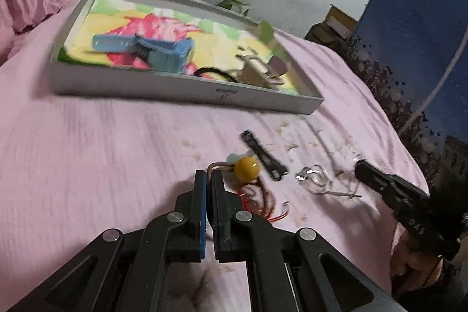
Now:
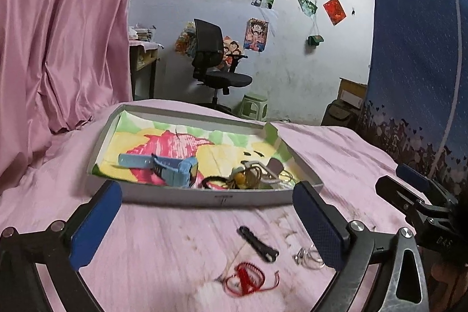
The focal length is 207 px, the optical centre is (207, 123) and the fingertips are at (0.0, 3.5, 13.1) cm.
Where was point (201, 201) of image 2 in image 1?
[199, 95]
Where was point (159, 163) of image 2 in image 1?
[145, 44]
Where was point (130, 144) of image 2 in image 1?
[106, 26]
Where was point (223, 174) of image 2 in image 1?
[218, 66]
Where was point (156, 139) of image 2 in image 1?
[139, 22]
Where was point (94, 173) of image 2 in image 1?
[60, 59]
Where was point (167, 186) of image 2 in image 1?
[159, 72]
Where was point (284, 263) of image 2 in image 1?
[291, 183]
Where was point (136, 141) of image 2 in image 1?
[114, 23]
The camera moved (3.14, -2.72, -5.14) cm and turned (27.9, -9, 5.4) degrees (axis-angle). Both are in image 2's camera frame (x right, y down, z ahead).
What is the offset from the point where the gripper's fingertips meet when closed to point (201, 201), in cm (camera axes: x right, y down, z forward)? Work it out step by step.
Same point in image 1: (199, 95)
Lens distortion: small
With the camera's turn undone = (199, 95) rotated by (-27.9, 9, -5.4) degrees = (235, 199)
Disparity in x = 235 - 201 = 34 px
Pixels from centre = 235 - 207 = 28 px
Depth = (focal length * move right - pixels from centre * move ahead) / disparity = (207 * 3.14 - 28 * (-5.14)) / 34 = (649.98 - (-143.92)) / 34 = 793.9 / 34 = 23.3 cm
Right of the camera ≈ -0.7 cm
Down from the camera ≈ 9.3 cm
From the fingertips = (right, down, depth) - fingertips = (-0.7, 9.3, 23.3) - (0.0, 3.5, 13.1) = (-0.7, 5.8, 10.2) cm
If I closed now, would that point be between the fingertips? no
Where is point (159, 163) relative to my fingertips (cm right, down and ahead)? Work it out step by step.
Same point in image 1: (145, 44)
Lens distortion: too large to triangulate
Estimated depth ≈ 26.0 cm
Right of the camera ≈ -6.3 cm
Down from the camera ≈ 5.1 cm
From the fingertips = (right, down, depth) - fingertips = (-6.3, 5.1, 26.0) - (0.0, 3.5, 13.1) = (-6.3, 1.6, 12.9) cm
If I closed now, would that point be between the fingertips? no
